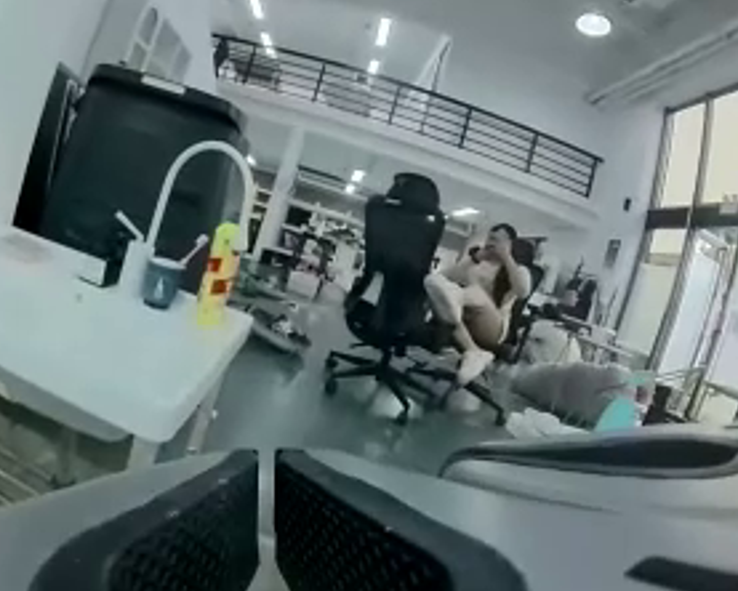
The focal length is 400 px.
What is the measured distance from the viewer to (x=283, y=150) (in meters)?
5.95

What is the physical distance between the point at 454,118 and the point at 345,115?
70.51 inches

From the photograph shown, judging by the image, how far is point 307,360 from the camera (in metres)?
2.34

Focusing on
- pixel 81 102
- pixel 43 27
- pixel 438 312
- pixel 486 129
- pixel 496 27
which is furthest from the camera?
pixel 486 129

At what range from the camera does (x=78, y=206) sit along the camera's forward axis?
37.76 inches

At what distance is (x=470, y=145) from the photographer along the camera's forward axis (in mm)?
6382

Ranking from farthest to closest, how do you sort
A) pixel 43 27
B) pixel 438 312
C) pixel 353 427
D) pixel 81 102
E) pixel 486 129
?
pixel 486 129 → pixel 438 312 → pixel 353 427 → pixel 81 102 → pixel 43 27

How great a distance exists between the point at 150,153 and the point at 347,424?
1336 mm

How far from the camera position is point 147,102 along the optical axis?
3.204 ft

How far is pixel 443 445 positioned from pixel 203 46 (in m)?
3.96

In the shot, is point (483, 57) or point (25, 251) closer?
point (25, 251)

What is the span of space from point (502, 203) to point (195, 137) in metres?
6.21

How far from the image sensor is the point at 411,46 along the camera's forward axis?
577.4 cm

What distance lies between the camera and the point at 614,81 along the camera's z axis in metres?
6.15

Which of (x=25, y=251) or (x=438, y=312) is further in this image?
(x=438, y=312)

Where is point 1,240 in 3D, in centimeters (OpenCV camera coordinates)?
(-77.6, -10.4, 62.5)

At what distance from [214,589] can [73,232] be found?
1240 millimetres

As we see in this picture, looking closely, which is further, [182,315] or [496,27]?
[496,27]

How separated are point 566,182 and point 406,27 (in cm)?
363.2

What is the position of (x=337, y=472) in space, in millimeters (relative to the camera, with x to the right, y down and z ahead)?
(-6, 43, 94)

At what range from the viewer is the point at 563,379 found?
3.04m

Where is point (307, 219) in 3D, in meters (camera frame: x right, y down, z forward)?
(-0.909, -1.157, 6.013)

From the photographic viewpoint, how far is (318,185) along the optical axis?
6017 millimetres
